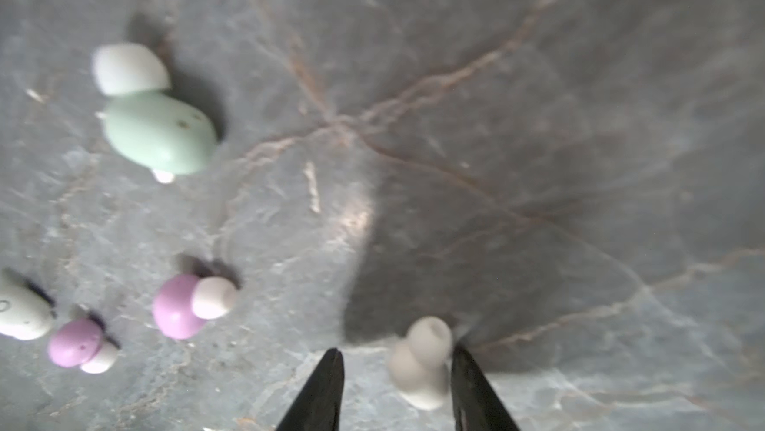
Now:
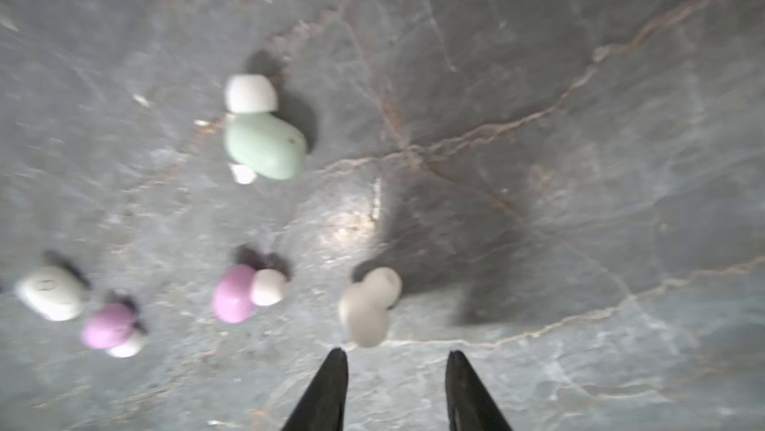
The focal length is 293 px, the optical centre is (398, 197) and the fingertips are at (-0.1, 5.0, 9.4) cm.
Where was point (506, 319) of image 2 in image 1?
[490, 321]
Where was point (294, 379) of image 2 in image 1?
[272, 389]
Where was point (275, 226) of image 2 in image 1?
[210, 229]
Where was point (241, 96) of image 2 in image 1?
[112, 74]
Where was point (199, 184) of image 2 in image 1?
[121, 187]
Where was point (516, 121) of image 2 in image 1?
[466, 68]
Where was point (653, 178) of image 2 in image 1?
[667, 128]
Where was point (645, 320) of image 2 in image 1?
[667, 317]
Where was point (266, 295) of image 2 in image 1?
[210, 307]
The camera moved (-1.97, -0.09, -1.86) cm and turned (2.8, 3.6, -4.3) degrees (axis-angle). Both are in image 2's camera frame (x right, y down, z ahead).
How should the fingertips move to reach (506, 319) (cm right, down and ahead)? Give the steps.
Same point in image 1: (490, 321)
Lens distortion: small
With the camera's turn undone = (490, 321) rotated by (-2.8, -3.6, 4.3) degrees = (462, 342)
Parallax in x = 462 - 506 = -44 px
Pixels from centre = 462 - 398 = 64 px
Depth = (focal length * move right - pixels from centre * move ahead) / parallax = (293 * (-1.97) - 64 * (-1.86)) / (-44) = (-577.21 - (-119.04)) / (-44) = -458.17 / (-44) = 10.4 cm
Right of the camera ≈ 3.9 cm
Down from the camera ≈ 4.1 cm
Offset = (right, down, depth) - fingertips = (3.9, 4.1, 10.4) - (-0.1, 5.0, 9.4) = (4.0, -0.9, 1.0) cm
Is that point where the fingertips would close? maybe
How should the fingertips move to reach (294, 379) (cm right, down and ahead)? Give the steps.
Same point in image 1: (272, 389)
Lens distortion: small
With the camera's turn undone = (272, 389) rotated by (-2.8, -3.6, 4.3) degrees = (229, 405)
Parallax in x = 229 - 294 = -65 px
Pixels from centre = 229 - 398 = -169 px
Depth = (focal length * move right - pixels from centre * move ahead) / parallax = (293 * (-1.97) - (-169) * (-1.86)) / (-65) = (-577.21 - 314.34) / (-65) = -891.55 / (-65) = 13.7 cm
Right of the camera ≈ -4.8 cm
Down from the camera ≈ 8.0 cm
Offset = (right, down, depth) - fingertips = (-4.8, 8.0, 13.7) - (-0.1, 5.0, 9.4) = (-4.7, 3.0, 4.3) cm
Is that point where the fingertips would close? no
